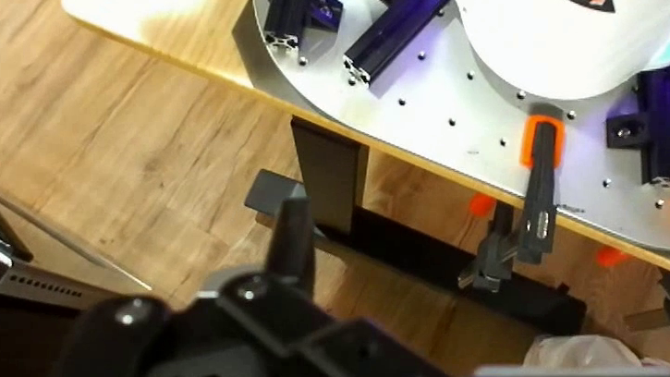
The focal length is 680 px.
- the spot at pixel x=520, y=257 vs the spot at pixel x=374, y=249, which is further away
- the spot at pixel x=374, y=249
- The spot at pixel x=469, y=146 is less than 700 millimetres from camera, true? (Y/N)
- Y
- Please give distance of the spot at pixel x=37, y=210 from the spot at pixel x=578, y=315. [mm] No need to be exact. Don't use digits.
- nine hundred eighty-eight millimetres
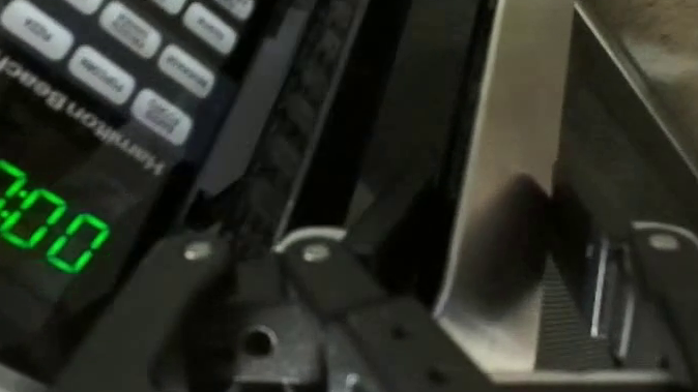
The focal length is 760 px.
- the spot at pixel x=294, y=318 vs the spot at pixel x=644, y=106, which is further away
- the spot at pixel x=644, y=106
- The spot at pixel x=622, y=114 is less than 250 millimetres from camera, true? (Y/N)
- N
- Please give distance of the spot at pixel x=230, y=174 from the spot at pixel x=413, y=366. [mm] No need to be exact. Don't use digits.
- one hundred thirty-two millimetres
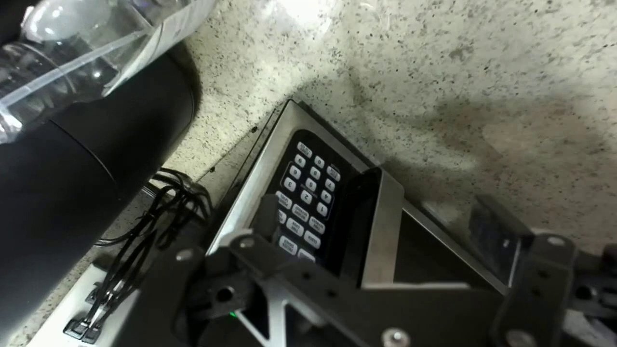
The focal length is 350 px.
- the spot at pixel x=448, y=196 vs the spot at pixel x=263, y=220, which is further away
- the spot at pixel x=448, y=196
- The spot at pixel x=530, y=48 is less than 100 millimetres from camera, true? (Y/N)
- N
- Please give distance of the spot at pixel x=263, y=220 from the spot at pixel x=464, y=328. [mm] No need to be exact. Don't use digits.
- seventy-six millimetres
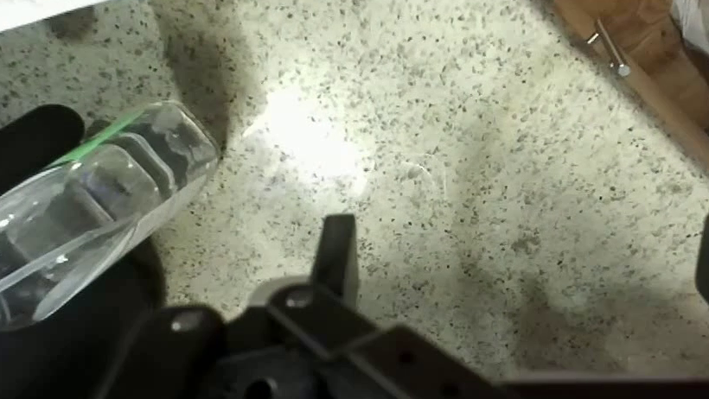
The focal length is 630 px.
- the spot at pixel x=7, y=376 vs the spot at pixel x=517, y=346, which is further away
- the spot at pixel x=517, y=346
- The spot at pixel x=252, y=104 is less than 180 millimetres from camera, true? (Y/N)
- N
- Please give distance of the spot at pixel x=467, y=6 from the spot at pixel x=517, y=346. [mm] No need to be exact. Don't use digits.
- two hundred forty-seven millimetres
